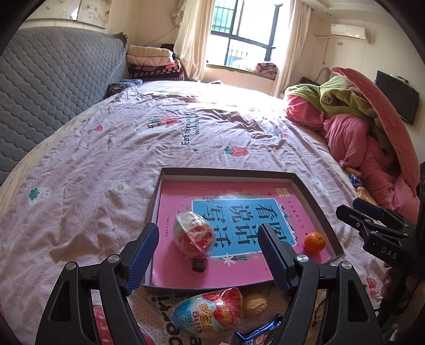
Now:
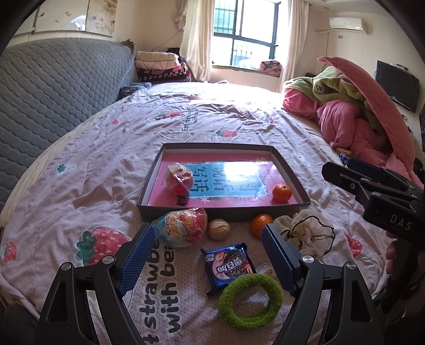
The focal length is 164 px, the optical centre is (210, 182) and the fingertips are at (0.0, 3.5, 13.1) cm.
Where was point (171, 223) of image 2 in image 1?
[203, 322]
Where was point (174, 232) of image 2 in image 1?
[207, 331]
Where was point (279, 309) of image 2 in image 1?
out of view
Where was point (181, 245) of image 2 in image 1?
[212, 336]
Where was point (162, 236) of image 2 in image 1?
[188, 331]
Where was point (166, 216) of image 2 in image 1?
[192, 309]
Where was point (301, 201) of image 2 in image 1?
[334, 253]
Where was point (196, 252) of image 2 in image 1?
[228, 333]
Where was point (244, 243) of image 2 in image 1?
[280, 314]
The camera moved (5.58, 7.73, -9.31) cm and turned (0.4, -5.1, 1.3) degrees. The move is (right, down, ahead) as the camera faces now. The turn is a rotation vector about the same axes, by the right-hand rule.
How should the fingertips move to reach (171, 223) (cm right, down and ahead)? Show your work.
Match in image 1: (203, 322)
Lens distortion: too large to triangulate
Depth by eye ≈ 20.2 cm
Right of the camera ≈ -4.9 cm
Down from the camera ≈ 5.3 cm
Offset = (right, down, depth) - fingertips = (-4.9, 5.3, 20.2) - (0.0, 3.5, 13.1) = (-4.9, 1.8, 7.1) cm
Between the fingers? no
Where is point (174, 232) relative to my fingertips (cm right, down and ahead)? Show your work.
Match in image 1: (207, 331)
Lens distortion: too large to triangulate
Depth by eye ≈ 19.9 cm
Right of the camera ≈ -4.6 cm
Down from the camera ≈ 6.4 cm
Offset = (right, down, depth) - fingertips = (-4.6, 6.4, 19.9) - (0.0, 3.5, 13.1) = (-4.6, 2.9, 6.8) cm
Between the fingers? no
